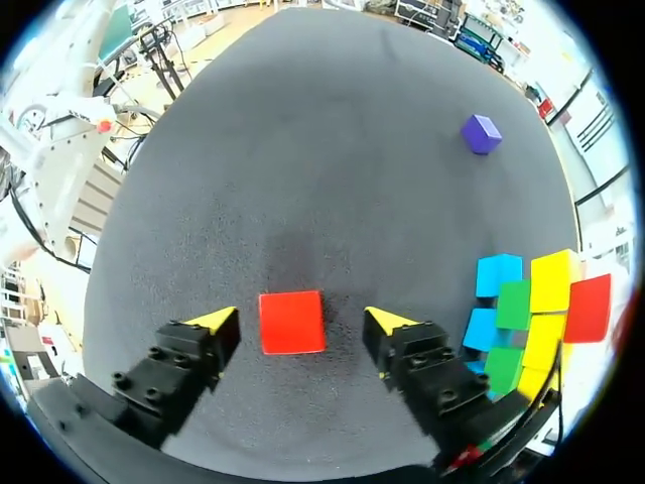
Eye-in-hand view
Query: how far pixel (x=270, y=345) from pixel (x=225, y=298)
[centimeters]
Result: Roughly 4.9 centimeters.
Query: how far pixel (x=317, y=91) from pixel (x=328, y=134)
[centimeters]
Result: Roughly 5.9 centimeters.
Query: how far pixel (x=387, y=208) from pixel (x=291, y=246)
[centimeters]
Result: Roughly 6.8 centimeters.
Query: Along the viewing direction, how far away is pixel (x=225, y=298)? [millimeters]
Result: About 122 millimeters.
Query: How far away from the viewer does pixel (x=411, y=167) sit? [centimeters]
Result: Pixel (x=411, y=167) sits about 14.5 centimeters away.
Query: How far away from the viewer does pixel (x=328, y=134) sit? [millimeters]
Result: Around 152 millimeters.
